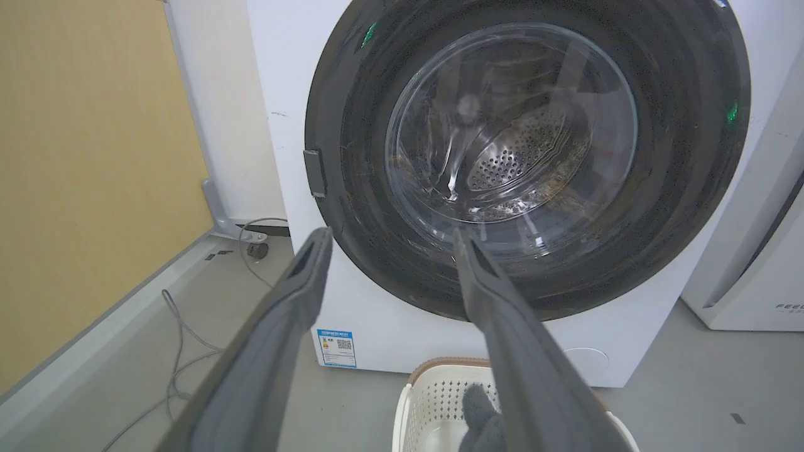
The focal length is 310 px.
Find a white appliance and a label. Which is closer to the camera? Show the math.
White appliance: pixel (576, 101), depth ~ 36.7 cm
Label: pixel (336, 341), depth ~ 58.6 cm
Comparison: 36.7 < 58.6
Closer to the camera: white appliance
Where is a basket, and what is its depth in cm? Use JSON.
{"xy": [431, 427], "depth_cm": 53.1}
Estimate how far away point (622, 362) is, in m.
0.535
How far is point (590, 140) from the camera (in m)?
0.388
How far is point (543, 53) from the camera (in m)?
0.336
